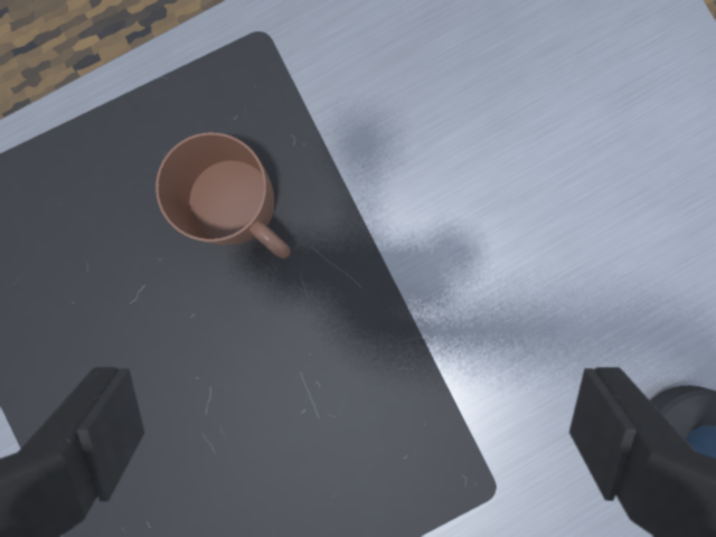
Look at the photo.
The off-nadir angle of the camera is 2 deg.
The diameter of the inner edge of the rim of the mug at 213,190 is 6.9cm.
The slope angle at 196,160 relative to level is 86 deg.
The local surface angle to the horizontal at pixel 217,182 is 0 deg.
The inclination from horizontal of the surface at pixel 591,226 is 0 deg.
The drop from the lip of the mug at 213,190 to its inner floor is 5.5cm.
